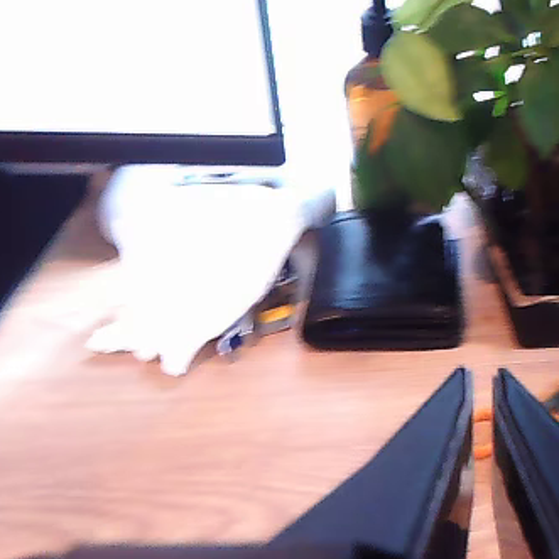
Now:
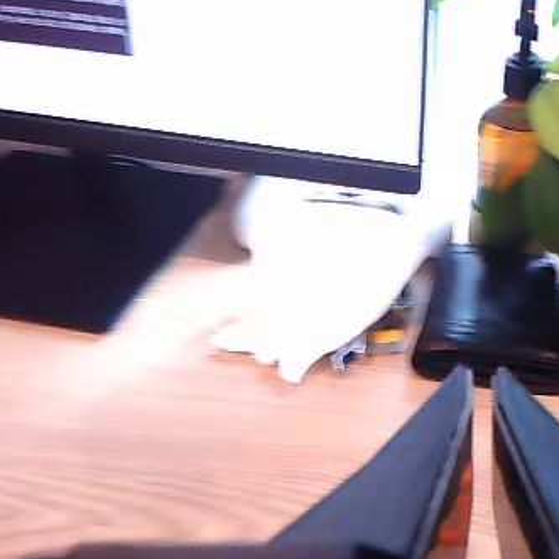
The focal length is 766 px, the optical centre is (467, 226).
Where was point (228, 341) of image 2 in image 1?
[105, 343]
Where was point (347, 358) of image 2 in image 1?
[233, 342]
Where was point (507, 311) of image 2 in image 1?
[396, 272]
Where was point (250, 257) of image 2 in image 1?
[120, 253]
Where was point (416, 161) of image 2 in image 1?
[274, 129]
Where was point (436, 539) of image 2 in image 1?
on the gripper
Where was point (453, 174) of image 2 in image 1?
[327, 143]
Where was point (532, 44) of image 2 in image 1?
[386, 0]
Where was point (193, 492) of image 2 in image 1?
[82, 500]
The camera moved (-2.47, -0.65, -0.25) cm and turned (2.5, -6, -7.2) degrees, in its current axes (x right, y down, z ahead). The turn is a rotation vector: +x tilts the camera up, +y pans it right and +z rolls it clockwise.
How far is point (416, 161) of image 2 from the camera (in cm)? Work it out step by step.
Match in image 1: (274, 129)
Lens distortion: small
Corrected for the turn = (274, 129) rotated by (-2.5, 6, 7.2) degrees = (369, 146)
Shift in x = 369 - 416 = -47 px
Pixels from centre = 369 - 467 = -98 px
Depth = (focal length * move right - pixels from centre * move ahead) / shift = (766 * (-2.47) - (-98) * (-0.25)) / (-47) = (-1892.02 - 24.5) / (-47) = -1916.52 / (-47) = 40.8 cm
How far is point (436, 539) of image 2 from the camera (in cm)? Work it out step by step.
Match in image 1: it moves with the camera, so can't triangulate
Depth by eye ≈ 8.9 cm
